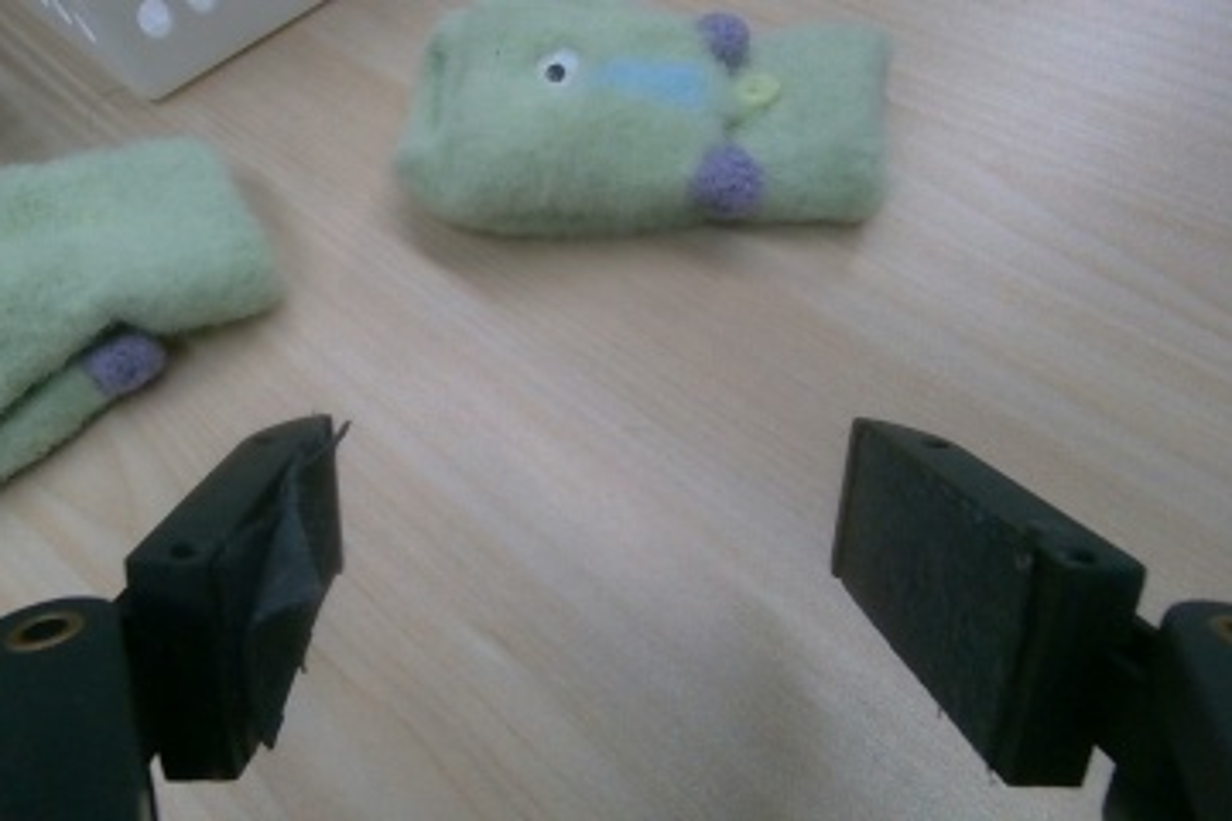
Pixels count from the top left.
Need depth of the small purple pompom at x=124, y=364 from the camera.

15.7cm

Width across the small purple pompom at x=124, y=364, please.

1.5cm

